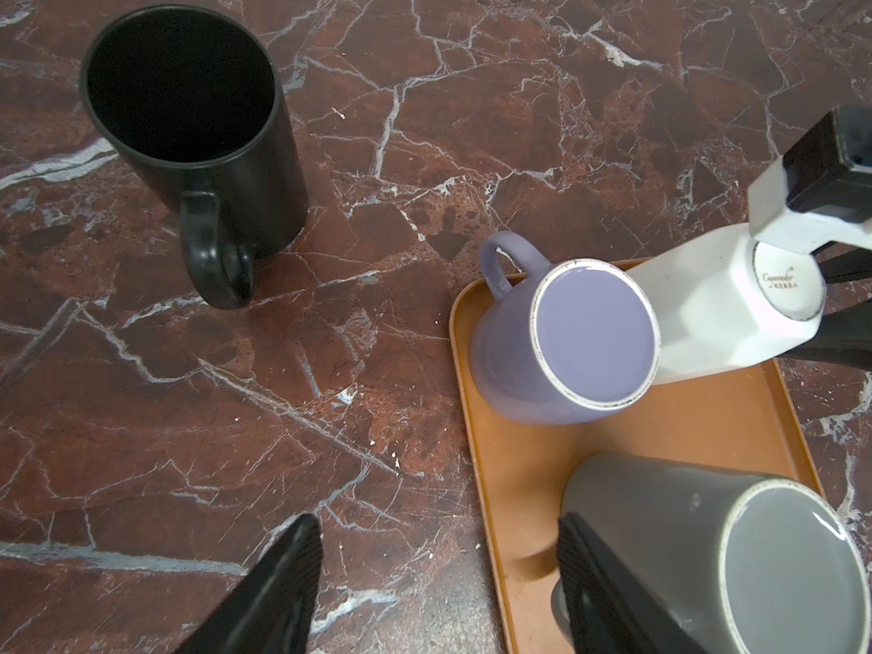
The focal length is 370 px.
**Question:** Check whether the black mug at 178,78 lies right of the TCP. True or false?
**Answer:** false

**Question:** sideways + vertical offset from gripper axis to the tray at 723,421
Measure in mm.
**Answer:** 228 mm to the right, 106 mm down

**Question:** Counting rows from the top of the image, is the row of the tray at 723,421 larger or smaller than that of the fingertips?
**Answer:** smaller

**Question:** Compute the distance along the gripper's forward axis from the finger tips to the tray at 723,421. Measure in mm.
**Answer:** 165 mm

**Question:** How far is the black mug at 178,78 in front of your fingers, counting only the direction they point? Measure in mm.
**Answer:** 171 mm

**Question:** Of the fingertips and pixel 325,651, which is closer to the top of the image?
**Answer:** the fingertips

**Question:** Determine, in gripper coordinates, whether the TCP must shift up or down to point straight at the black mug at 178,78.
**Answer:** up

